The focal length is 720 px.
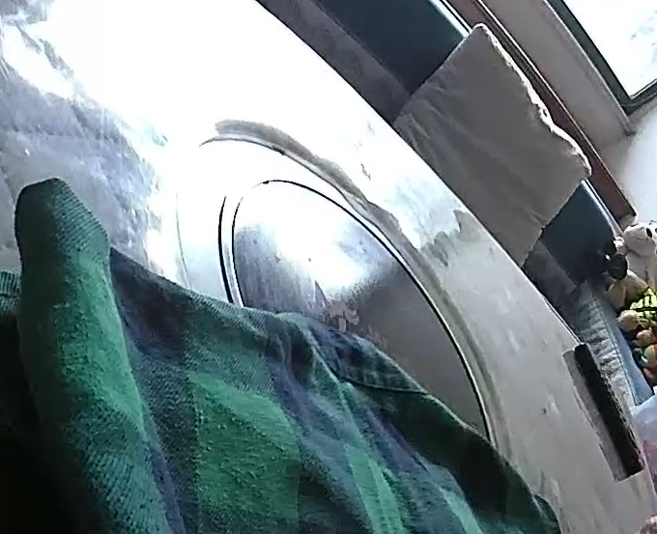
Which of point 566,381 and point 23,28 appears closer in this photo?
point 23,28

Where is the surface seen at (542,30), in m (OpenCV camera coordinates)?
(0.877, -0.945, 2.663)

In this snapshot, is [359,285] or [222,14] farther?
[222,14]

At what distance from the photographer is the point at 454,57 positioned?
1.931 m

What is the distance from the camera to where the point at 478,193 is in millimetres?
2033

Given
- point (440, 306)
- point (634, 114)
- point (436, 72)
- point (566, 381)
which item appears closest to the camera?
point (440, 306)

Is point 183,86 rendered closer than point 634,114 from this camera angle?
Yes

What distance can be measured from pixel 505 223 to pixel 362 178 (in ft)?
5.360

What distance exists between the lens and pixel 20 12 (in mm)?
307

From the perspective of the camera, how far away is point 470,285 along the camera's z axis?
595 mm

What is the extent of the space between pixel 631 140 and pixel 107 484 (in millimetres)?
3136

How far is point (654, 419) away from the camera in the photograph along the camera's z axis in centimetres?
174.0

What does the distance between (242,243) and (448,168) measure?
1724 mm

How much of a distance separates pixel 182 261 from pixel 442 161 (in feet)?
5.809

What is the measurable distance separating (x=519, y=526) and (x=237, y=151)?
10.24 inches

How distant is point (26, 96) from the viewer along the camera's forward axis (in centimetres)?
27.0

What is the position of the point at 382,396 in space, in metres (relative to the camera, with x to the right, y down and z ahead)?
(0.025, 0.059, 0.326)

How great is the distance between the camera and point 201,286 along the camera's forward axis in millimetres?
294

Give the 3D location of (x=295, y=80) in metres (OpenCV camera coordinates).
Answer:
(-0.022, -0.146, 0.548)

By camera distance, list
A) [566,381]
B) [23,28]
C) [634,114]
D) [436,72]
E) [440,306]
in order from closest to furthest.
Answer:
[23,28] → [440,306] → [566,381] → [436,72] → [634,114]

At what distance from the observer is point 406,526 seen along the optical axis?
244 mm

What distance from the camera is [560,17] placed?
273.1 cm

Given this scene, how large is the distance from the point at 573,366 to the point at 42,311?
73.1 centimetres
